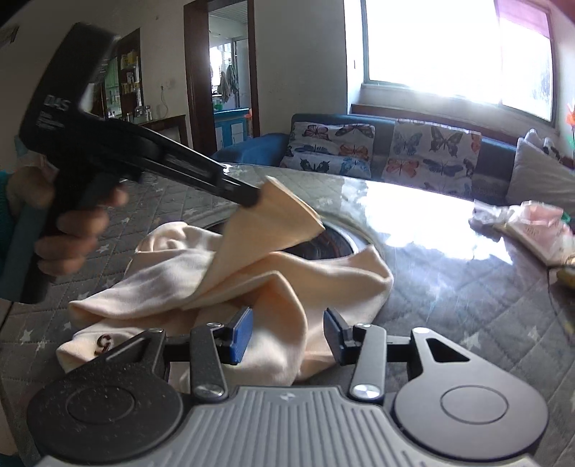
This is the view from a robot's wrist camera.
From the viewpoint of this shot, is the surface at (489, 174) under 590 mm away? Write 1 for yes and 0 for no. 0
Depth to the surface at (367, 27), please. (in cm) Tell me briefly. The surface at (367, 27) sits 190.0 cm from the camera.
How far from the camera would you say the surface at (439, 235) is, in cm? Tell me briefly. The camera sees the surface at (439, 235) at a depth of 35.1 cm.
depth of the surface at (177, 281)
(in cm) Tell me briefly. The depth of the surface at (177, 281) is 23.9 cm.
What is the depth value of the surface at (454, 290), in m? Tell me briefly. From the lens, the surface at (454, 290) is about 0.249 m away.
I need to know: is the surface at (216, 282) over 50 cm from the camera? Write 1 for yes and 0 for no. 0
